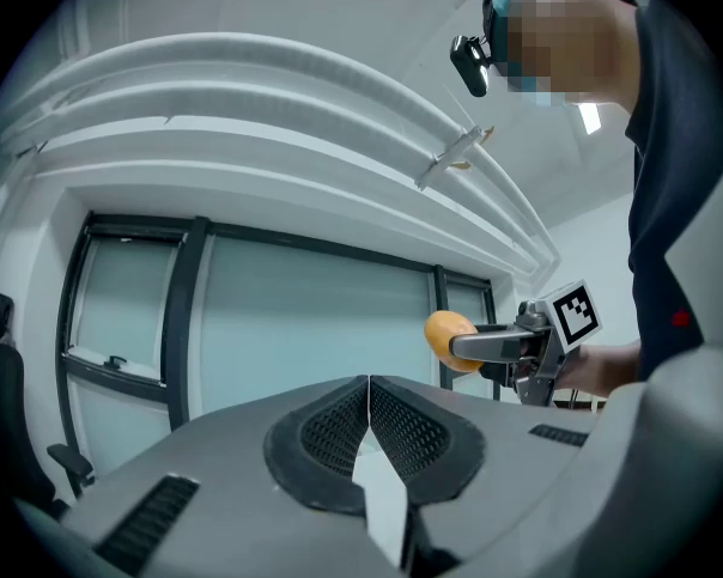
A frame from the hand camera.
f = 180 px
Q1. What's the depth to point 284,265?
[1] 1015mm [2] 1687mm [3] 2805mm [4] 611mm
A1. [1] 1015mm

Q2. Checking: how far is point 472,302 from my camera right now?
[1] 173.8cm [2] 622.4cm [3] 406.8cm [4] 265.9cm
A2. [1] 173.8cm

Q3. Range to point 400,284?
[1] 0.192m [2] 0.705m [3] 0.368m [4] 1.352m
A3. [4] 1.352m

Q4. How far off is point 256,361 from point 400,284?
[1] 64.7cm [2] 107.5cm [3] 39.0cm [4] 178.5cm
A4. [2] 107.5cm

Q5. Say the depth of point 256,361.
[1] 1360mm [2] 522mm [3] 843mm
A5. [3] 843mm

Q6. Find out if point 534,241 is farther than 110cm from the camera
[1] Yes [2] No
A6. [1] Yes

